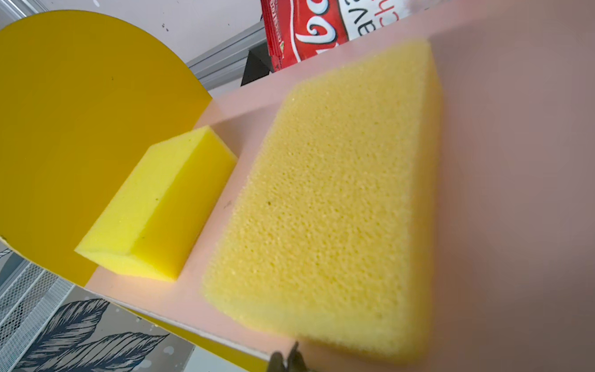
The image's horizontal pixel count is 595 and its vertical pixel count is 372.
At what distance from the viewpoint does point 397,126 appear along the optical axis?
0.330 feet

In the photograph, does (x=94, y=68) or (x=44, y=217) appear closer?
(x=44, y=217)

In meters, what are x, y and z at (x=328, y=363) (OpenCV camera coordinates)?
(0.009, 0.051, 0.090)

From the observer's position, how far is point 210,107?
304 mm

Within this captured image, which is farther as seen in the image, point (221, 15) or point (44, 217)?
point (221, 15)

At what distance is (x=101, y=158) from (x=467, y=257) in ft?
0.810

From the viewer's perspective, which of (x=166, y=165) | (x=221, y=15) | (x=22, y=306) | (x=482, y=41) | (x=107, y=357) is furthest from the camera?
(x=107, y=357)

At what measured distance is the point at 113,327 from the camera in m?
0.601

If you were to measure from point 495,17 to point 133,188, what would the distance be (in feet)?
0.713

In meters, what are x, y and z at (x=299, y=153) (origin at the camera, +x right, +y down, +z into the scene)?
(0.000, -0.012, 0.120)

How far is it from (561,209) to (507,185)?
1.5cm

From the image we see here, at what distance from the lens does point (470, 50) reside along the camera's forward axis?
0.477 feet

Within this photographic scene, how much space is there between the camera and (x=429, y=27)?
17.7cm

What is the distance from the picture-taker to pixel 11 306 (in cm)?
45.0

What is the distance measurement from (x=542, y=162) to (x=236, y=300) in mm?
104

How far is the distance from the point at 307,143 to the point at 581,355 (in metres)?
0.094

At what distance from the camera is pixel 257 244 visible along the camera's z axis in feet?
0.333

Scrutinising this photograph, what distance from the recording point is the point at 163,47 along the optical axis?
0.274 meters

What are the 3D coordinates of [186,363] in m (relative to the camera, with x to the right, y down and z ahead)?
(-0.278, 0.415, 0.723)

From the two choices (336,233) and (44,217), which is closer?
(336,233)

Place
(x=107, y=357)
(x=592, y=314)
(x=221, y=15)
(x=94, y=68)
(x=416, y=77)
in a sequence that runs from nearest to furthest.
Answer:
(x=592, y=314) → (x=416, y=77) → (x=94, y=68) → (x=221, y=15) → (x=107, y=357)

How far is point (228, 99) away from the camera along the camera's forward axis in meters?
0.291

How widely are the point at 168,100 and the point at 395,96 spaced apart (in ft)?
0.756
